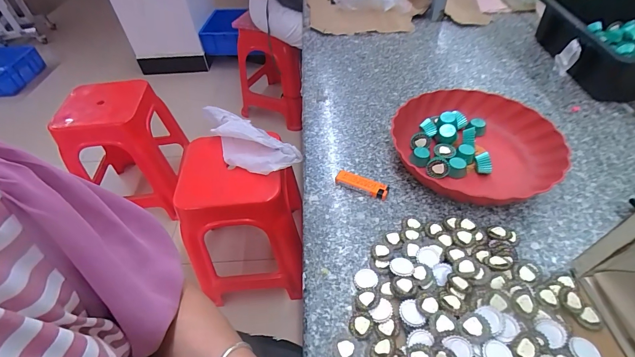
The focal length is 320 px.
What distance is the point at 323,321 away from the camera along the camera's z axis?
1.198 feet

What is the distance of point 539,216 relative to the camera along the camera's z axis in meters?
0.44

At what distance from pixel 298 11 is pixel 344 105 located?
0.85 m

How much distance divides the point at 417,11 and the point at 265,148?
1.808 feet

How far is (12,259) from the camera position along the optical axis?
17.2 centimetres

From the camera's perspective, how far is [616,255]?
33.0 cm

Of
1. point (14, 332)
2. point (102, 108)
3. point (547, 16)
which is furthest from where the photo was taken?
point (102, 108)

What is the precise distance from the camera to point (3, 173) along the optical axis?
170 millimetres

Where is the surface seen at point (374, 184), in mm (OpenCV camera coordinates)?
(85, 9, 482)

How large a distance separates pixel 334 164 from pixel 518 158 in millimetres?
292

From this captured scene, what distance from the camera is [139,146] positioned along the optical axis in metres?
1.18

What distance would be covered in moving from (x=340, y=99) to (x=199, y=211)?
45.6cm

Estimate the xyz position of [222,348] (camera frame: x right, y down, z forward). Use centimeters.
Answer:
(-8.8, 15.7, 30.0)

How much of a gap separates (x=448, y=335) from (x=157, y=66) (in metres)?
2.41

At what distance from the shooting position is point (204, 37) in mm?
2143

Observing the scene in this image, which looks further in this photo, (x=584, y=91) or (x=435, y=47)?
(x=435, y=47)

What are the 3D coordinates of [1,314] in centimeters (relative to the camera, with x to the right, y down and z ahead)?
(-15.6, 6.7, 16.0)

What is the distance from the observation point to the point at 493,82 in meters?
0.67

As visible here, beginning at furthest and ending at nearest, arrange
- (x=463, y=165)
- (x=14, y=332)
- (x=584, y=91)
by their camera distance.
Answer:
(x=584, y=91) → (x=463, y=165) → (x=14, y=332)

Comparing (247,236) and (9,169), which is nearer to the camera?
(9,169)

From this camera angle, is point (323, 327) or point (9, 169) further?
point (323, 327)

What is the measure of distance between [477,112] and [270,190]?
0.50 m

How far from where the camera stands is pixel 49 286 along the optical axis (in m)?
0.19
